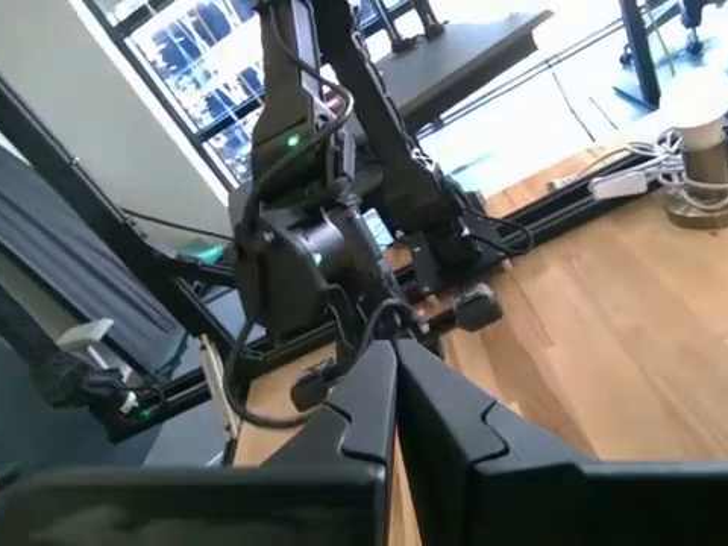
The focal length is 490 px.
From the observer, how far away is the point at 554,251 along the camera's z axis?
2.033 ft

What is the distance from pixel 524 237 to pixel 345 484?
0.648m

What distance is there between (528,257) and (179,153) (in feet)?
10.717

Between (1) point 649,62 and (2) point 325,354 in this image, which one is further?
(1) point 649,62

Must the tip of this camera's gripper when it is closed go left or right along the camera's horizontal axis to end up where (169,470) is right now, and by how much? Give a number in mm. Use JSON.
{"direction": "left", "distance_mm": 22}

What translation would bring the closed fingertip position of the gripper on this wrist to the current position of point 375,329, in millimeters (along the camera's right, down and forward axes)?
(0, 22, 238)

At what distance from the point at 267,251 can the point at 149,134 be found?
3441 millimetres

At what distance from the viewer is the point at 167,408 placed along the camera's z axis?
31.53 inches

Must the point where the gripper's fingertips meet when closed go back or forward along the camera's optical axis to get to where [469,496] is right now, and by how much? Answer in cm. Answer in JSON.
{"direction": "back", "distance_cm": 5.0}

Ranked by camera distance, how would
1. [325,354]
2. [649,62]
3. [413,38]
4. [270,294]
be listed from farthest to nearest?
[649,62], [413,38], [325,354], [270,294]

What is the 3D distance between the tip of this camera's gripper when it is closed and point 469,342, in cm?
48.1

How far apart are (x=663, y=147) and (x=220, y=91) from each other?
3.270 m

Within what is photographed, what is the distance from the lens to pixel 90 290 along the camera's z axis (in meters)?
2.619

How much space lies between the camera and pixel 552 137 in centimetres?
267.9

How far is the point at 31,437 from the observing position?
160.4cm

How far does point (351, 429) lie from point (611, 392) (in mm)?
436

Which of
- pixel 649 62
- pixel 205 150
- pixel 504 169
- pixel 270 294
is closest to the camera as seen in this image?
pixel 270 294

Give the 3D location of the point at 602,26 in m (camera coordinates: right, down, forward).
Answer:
(1.561, -1.613, 3.217)

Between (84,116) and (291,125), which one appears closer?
(291,125)

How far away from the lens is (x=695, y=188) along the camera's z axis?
20.56 inches

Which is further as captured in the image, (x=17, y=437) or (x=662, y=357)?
(x=17, y=437)

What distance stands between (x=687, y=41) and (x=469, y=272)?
286.0 cm

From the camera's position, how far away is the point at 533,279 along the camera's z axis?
0.597 metres

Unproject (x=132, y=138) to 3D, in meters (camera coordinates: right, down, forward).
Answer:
(-1.582, -0.918, 3.307)

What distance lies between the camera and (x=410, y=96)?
954mm

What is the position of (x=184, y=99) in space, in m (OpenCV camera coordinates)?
(-1.242, -1.199, 3.351)

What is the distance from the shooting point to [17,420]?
159.6 cm
